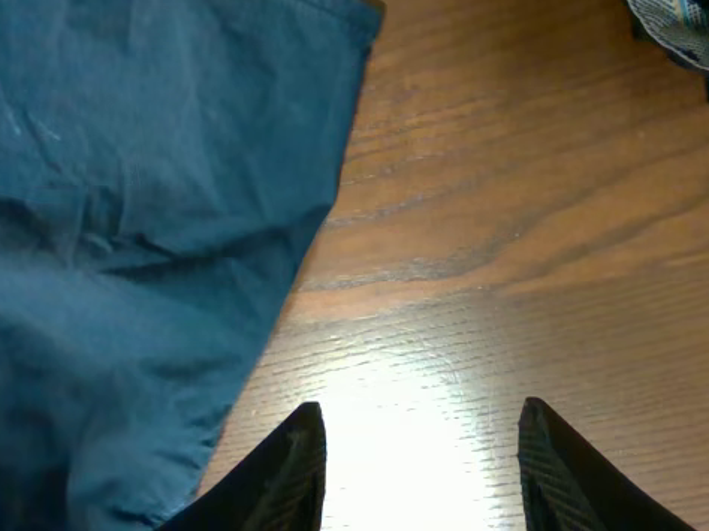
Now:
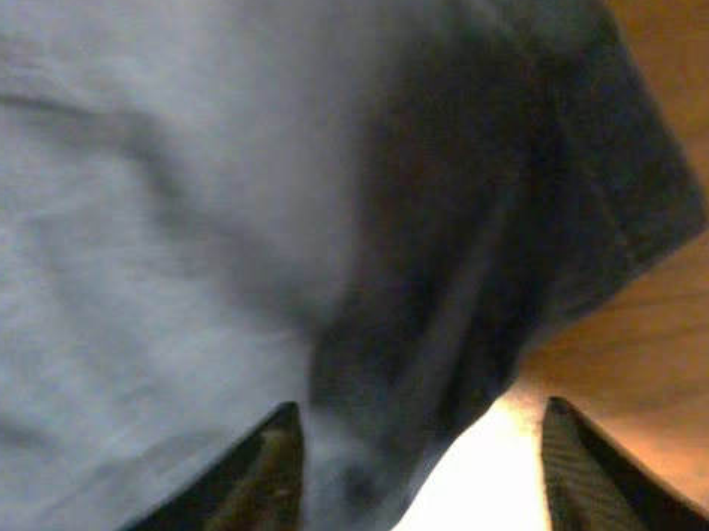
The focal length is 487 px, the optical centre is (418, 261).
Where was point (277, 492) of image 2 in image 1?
on the gripper
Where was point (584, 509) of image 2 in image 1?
on the gripper
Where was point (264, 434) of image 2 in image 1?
on the gripper
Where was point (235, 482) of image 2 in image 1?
on the gripper
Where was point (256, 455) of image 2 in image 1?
on the gripper
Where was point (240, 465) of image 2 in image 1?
on the gripper
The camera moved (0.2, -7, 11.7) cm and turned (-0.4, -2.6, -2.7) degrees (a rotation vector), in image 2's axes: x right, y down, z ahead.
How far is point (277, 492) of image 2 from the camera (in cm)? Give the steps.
In image 1: it moves with the camera, so can't triangulate
Depth ≈ 8.1 cm
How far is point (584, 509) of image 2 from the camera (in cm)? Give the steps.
In image 1: it moves with the camera, so can't triangulate
Depth ≈ 6.7 cm
